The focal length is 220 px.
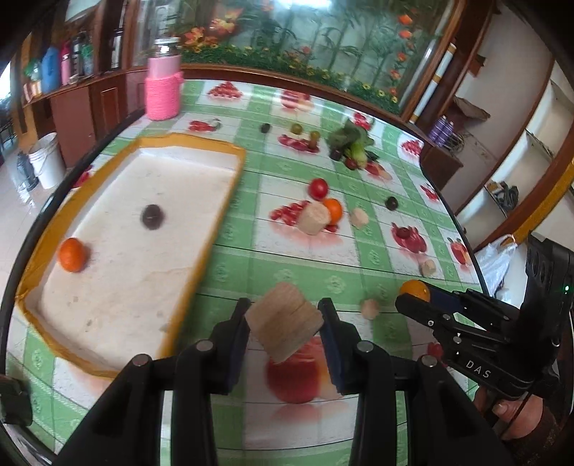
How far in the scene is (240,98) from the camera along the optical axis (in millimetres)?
467

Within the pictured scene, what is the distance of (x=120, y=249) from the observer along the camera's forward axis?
18.8cm

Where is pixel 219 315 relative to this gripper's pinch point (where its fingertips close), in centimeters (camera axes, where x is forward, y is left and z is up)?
(5.5, 5.7, -2.6)

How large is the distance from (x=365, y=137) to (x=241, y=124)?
269mm

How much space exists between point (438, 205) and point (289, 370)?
0.541 meters

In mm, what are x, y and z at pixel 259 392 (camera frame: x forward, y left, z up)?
(155, 20, -122)

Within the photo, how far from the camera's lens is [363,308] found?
0.736 feet

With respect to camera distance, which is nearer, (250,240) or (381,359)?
(381,359)

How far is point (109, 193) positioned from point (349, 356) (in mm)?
315

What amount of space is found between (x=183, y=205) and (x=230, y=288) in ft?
0.395

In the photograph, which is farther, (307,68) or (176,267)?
(307,68)

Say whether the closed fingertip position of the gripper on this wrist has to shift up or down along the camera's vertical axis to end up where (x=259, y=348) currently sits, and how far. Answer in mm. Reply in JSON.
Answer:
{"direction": "down", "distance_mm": 54}

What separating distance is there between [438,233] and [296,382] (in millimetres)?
406

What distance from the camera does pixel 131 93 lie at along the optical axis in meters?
0.840

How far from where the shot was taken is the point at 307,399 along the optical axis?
0.160 metres

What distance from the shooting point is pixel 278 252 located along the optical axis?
245 millimetres

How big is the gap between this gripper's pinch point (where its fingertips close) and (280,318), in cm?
4.1

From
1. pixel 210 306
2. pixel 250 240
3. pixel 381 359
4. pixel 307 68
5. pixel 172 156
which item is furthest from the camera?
pixel 307 68

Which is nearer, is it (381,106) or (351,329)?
(351,329)

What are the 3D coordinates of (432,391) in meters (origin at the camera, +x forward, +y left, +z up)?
(0.045, -0.046, -0.045)

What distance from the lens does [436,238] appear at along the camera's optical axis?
1.210ft

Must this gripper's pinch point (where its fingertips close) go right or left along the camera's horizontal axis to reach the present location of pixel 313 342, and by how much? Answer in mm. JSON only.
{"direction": "right", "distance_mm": 28}

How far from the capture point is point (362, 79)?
3.274 ft

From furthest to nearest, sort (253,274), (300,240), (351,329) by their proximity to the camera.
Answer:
(300,240)
(253,274)
(351,329)

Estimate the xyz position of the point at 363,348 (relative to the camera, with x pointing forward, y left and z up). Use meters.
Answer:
(0.071, -0.029, -0.037)

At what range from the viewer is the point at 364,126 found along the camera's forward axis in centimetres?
52.4

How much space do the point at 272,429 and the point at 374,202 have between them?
1.192 feet
